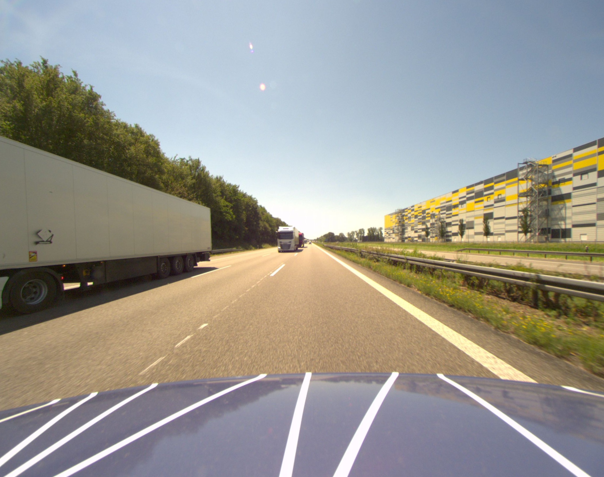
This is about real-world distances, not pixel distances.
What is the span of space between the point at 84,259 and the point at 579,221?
10759 cm

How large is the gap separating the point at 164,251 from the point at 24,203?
5.77 meters

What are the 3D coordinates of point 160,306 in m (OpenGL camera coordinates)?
(-3.89, -1.86, -7.09)

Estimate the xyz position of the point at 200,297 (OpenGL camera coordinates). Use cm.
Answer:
(-317, -186, -804)

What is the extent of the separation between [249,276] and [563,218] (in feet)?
343

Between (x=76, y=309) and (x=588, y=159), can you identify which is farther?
(x=588, y=159)

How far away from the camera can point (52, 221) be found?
6.78 meters

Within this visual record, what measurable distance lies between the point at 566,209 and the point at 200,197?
102 m

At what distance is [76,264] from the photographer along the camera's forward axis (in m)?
7.37

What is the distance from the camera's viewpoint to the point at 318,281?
34.1 feet

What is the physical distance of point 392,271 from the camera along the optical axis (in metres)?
11.9

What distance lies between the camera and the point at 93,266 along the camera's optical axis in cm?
797

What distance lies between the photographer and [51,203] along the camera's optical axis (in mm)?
6768

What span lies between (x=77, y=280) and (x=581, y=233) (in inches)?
4226

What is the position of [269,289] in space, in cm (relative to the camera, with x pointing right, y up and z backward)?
(-114, -181, -907)

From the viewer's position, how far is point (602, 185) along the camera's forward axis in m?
66.1

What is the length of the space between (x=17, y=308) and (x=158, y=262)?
5483 millimetres

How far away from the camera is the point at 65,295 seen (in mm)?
7142

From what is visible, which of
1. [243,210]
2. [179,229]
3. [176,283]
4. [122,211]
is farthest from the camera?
[243,210]

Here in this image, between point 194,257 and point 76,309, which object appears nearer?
point 76,309

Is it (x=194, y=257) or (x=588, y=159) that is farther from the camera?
(x=588, y=159)

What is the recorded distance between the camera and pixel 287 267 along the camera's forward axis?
1621cm

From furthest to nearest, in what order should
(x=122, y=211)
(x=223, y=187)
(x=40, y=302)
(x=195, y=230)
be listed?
(x=223, y=187) → (x=195, y=230) → (x=122, y=211) → (x=40, y=302)
